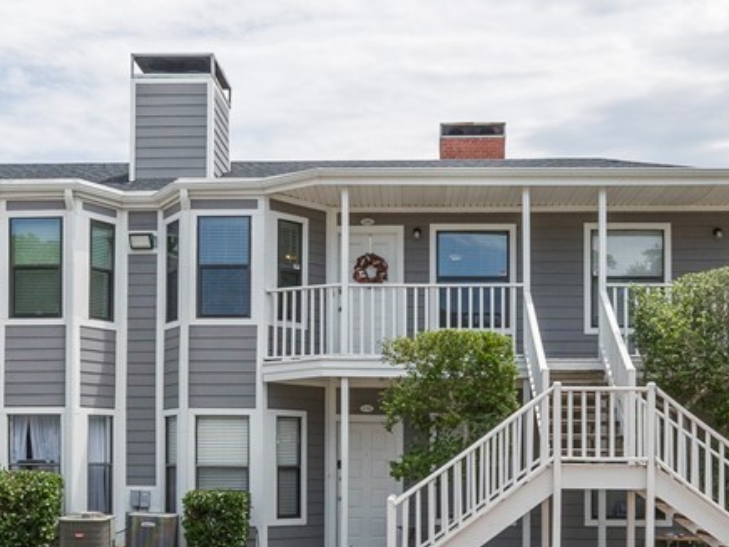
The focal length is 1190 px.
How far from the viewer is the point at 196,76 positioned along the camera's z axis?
19177 mm

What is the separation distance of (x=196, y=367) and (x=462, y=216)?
15.1 feet

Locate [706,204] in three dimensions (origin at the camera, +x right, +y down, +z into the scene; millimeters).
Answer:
(4846, -960, 17883)

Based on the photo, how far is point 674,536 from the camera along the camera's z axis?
1651cm

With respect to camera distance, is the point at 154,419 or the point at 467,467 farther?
the point at 154,419

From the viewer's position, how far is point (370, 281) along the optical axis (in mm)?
17878

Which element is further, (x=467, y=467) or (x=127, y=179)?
(x=127, y=179)

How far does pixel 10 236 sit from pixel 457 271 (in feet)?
21.8

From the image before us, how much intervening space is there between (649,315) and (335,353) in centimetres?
414

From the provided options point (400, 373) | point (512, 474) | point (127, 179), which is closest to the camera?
point (512, 474)

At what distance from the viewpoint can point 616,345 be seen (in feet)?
50.4

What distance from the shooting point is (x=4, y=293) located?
55.3ft

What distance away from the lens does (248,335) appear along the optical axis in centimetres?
1693

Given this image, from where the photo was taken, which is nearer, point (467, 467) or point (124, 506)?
point (467, 467)

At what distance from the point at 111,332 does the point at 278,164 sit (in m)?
5.77

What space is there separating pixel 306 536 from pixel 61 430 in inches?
153

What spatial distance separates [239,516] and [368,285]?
3633 mm

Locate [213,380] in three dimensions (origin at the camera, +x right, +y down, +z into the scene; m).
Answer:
(-2.18, 1.54, 16.87)

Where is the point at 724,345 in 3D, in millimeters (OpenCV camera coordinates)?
(4031, 832, 14042)

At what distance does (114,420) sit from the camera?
17275 mm

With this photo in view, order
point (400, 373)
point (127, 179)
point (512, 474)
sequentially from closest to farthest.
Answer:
point (512, 474) < point (400, 373) < point (127, 179)

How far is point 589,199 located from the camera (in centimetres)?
1742

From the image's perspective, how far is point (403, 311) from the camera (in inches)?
645
